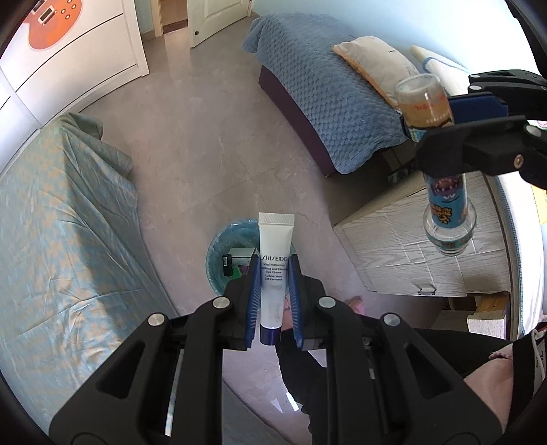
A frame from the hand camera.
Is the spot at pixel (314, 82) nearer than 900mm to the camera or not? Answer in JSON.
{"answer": true}
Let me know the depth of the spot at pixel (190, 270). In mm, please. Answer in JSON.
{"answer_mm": 719}
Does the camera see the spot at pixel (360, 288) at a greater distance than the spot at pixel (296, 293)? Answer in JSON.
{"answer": true}
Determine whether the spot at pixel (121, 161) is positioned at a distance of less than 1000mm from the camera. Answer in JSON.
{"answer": true}
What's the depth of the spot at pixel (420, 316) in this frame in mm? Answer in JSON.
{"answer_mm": 871}
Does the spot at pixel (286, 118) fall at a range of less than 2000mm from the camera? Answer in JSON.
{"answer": true}
